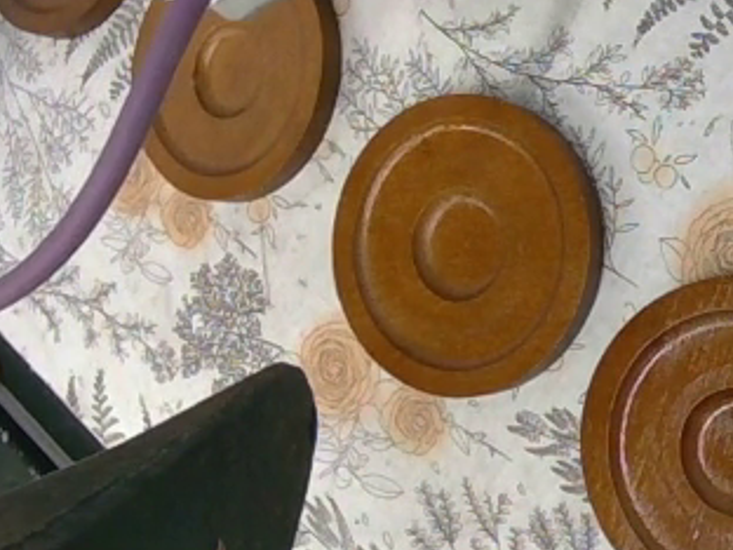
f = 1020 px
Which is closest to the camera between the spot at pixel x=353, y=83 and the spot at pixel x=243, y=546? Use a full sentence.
For the spot at pixel x=353, y=83 versus the spot at pixel x=243, y=546, closer to the camera is the spot at pixel x=243, y=546.

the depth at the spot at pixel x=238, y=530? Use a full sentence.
From where the picture was taken, the spot at pixel x=238, y=530 is about 0.126 meters away.

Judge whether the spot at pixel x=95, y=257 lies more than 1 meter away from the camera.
Nope

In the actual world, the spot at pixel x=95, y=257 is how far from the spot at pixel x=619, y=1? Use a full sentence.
As the crow flies, the spot at pixel x=95, y=257 to the spot at pixel x=619, y=1 is 0.281 meters.

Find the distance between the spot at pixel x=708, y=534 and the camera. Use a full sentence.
The spot at pixel x=708, y=534 is at a depth of 0.309 meters.

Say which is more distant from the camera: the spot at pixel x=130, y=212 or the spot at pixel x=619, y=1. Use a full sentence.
Comparing the spot at pixel x=130, y=212 with the spot at pixel x=619, y=1, the object at greater depth is the spot at pixel x=130, y=212.

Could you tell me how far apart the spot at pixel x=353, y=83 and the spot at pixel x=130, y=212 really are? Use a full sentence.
Measured in 3D, the distance from the spot at pixel x=353, y=83 to the spot at pixel x=130, y=212 is 0.136 meters.

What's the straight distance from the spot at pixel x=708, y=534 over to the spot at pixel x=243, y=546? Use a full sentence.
Taking depth into account, the spot at pixel x=708, y=534 and the spot at pixel x=243, y=546 are 0.224 meters apart.

